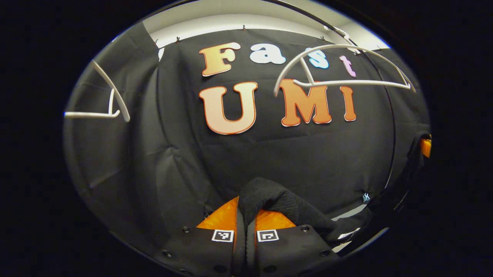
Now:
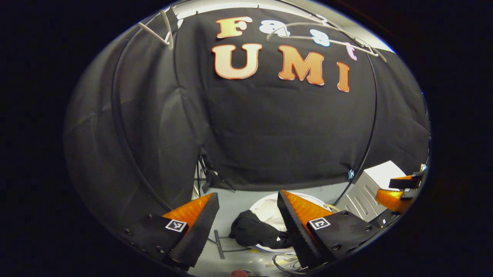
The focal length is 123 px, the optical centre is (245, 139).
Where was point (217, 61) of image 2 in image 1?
[208, 111]
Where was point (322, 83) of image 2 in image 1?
[329, 120]
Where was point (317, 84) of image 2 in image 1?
[324, 123]
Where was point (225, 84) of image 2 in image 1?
[222, 140]
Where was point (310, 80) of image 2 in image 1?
[317, 120]
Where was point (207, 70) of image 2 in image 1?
[198, 121]
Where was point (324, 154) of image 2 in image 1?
[337, 192]
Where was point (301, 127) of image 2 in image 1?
[312, 174]
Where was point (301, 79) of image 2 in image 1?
[307, 121]
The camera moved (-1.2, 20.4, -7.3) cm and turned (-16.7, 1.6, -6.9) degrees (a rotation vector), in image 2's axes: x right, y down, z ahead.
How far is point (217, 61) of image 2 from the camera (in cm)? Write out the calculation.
In image 1: (208, 111)
Lens distortion: too large to triangulate
Depth by eye ≈ 64.5 cm
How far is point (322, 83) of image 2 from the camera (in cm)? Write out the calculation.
In image 1: (329, 120)
Lens distortion: too large to triangulate
Depth by eye ≈ 69.2 cm
